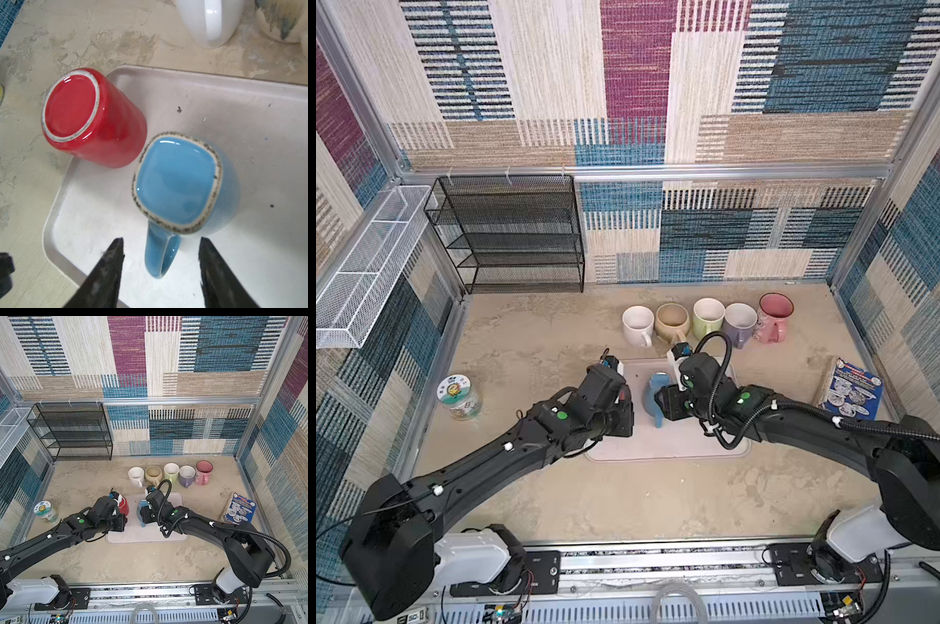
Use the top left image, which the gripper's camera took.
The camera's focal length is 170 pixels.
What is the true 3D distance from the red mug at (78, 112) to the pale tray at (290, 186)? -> A string stretched from the red mug at (78, 112) to the pale tray at (290, 186) would measure 21.6 centimeters.
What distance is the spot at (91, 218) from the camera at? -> Seen from the camera, the spot at (91, 218) lies at a depth of 23.5 centimeters.
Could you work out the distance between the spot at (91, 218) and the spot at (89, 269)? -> The spot at (91, 218) and the spot at (89, 269) are 5.6 centimeters apart.
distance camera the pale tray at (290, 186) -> Relative to the camera, the pale tray at (290, 186) sits at a depth of 16.1 centimeters.
